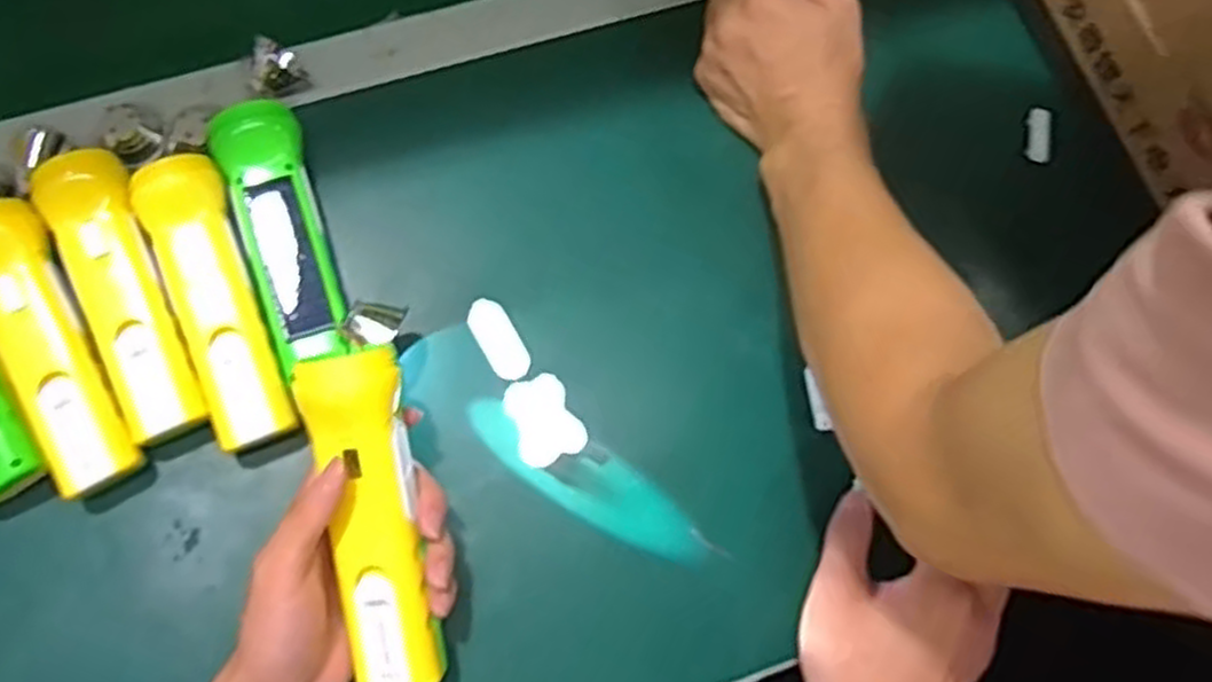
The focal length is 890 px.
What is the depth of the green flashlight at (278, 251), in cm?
50.1
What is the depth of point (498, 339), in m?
0.52
